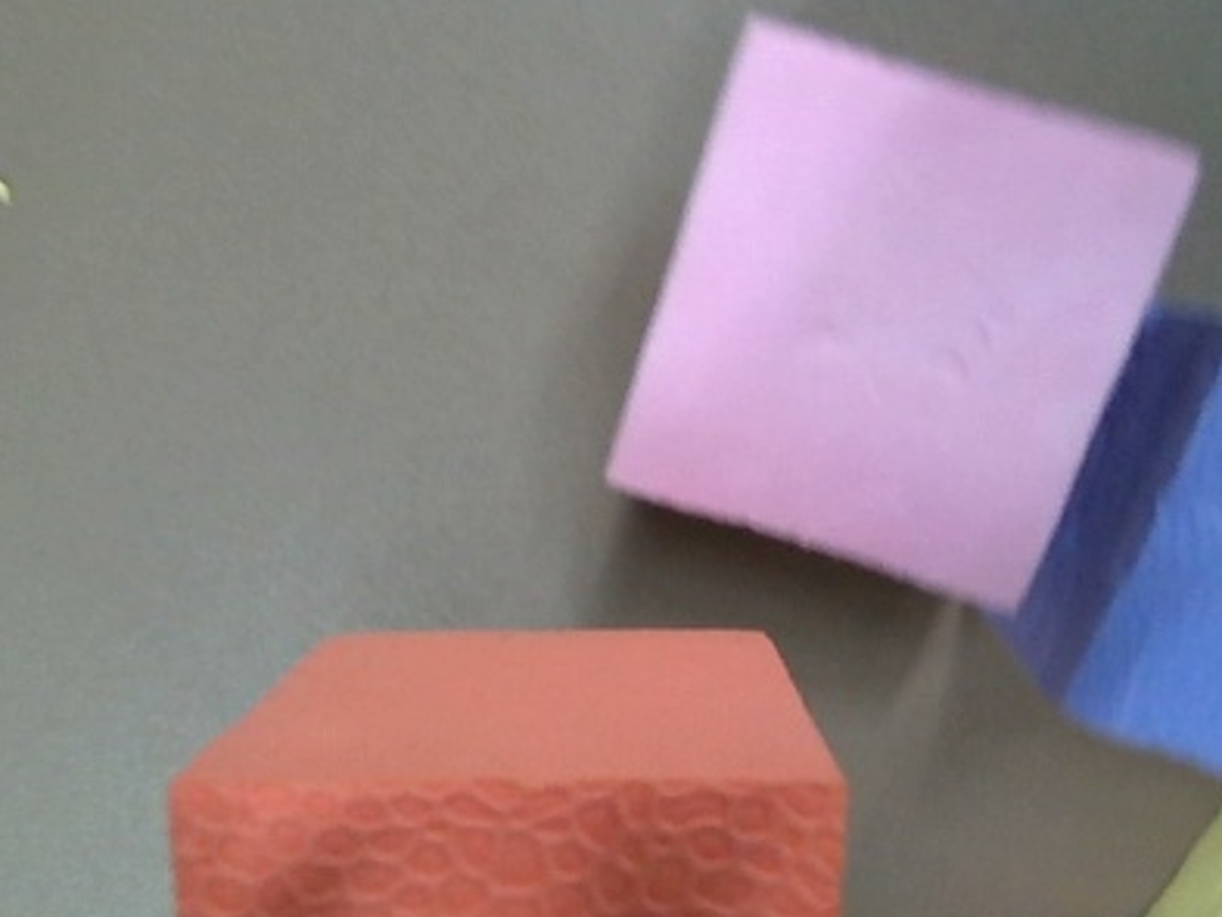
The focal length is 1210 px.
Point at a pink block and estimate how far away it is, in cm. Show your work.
Location: (915, 268)
Edge pixels: (829, 550), (975, 88)
Size in pixels = sqrt((975 - 829)^2 + (550 - 88)^2) = 485 px
Real size ≈ 6.1 cm
Distance from the camera = focal length * real size / size in pixels = 1210 * 6.1 / 485 = 15.2 cm
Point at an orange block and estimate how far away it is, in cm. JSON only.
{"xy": [508, 884], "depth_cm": 10.3}
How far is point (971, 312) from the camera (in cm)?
15.1
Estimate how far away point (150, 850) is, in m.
0.251
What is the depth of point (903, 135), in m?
0.147
